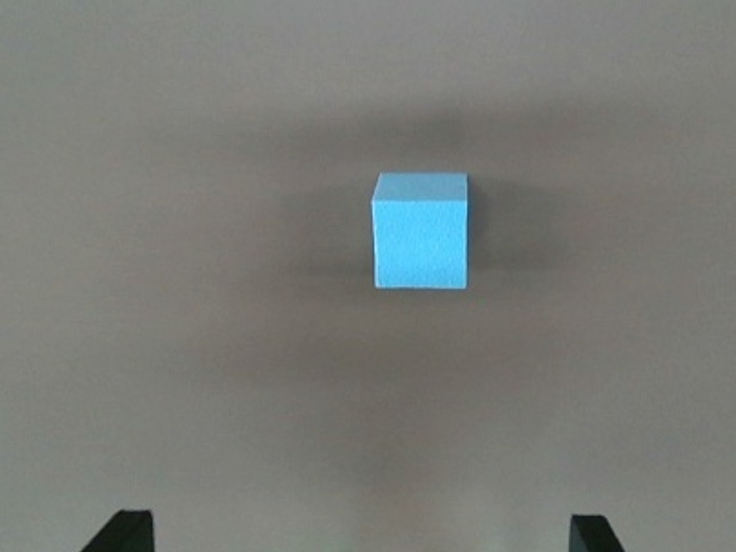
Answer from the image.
1. Give the depth of the spot at (716,227) relative to the camera.
It's about 0.48 meters away.
2. From this vantage point, how far off is the spot at (315,109)?
That's 0.48 meters.
3. Please verify whether the lens is less than 0.2 meters from the spot at (119,523).
Yes.
4. distance camera the spot at (595,262)
It's 0.50 meters away.
5. how far away is the spot at (460,447) from the camera in this shot
It's 0.58 meters away.
6. i need the depth for the spot at (102,77)
0.48 meters.
7. Distance from the spot at (722,345) to the spot at (595,262)?
approx 0.12 meters
